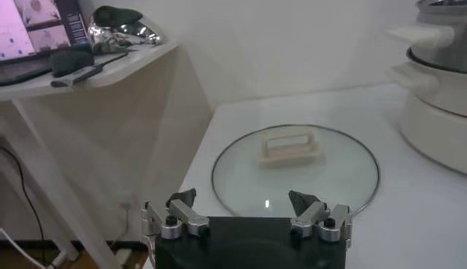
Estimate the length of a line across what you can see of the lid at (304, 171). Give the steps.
Real size: about 27.7 cm
Edges: (212, 171), (379, 171)
Size in the image = 379 - 212 = 167 px
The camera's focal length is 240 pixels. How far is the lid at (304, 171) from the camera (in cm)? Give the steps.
Depth = focal length * real size / size in the image = 240 * 27.7 / 167 = 39.8 cm
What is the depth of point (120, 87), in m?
0.752
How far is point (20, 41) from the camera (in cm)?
67.8
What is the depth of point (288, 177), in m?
0.399
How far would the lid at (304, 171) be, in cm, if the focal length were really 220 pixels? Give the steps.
Depth = focal length * real size / size in the image = 220 * 27.7 / 167 = 36.5 cm
